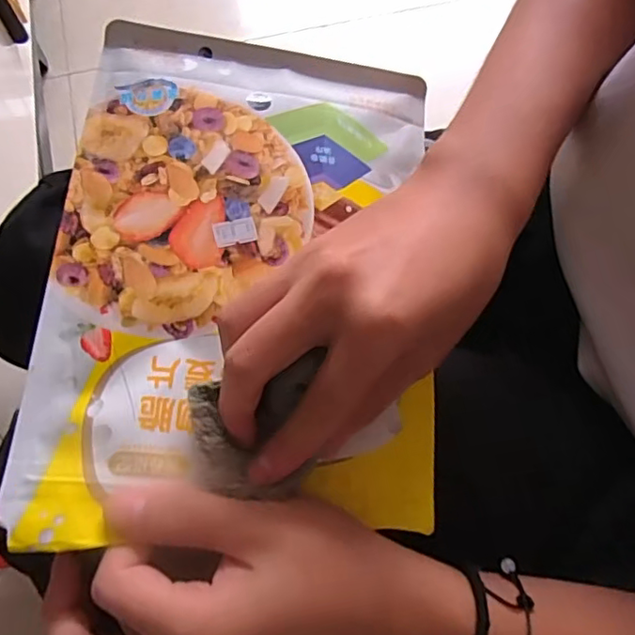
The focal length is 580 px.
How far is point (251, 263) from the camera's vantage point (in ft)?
0.918

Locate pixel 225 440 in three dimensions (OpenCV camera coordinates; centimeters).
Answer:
(-3.8, 4.9, 24.4)

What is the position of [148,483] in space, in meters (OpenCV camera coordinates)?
(-0.069, 0.066, 0.244)

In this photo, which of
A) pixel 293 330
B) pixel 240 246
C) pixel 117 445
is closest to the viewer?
pixel 293 330

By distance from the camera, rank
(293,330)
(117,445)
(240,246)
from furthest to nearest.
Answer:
1. (240,246)
2. (117,445)
3. (293,330)

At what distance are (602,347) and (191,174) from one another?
0.791ft

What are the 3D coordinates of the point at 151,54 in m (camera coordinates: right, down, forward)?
(-0.090, -0.143, 0.301)

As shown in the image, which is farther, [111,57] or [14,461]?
[111,57]

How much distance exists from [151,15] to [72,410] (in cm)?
122.2

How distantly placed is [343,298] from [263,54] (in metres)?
0.177

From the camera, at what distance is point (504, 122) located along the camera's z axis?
0.263 meters

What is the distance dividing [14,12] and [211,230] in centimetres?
57.6

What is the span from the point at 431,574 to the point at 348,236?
5.64 inches

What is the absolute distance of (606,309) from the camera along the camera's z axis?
31.9 cm

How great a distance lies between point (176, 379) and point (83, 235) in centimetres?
8.1

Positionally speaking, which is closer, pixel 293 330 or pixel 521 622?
pixel 293 330

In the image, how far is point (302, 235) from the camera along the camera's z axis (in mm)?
289

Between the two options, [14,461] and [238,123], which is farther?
[238,123]

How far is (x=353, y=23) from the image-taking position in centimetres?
145.4

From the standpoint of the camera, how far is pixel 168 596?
0.733 ft

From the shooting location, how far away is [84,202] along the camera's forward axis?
272mm

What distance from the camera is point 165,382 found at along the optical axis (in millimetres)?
260

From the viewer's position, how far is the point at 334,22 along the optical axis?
1.442 metres
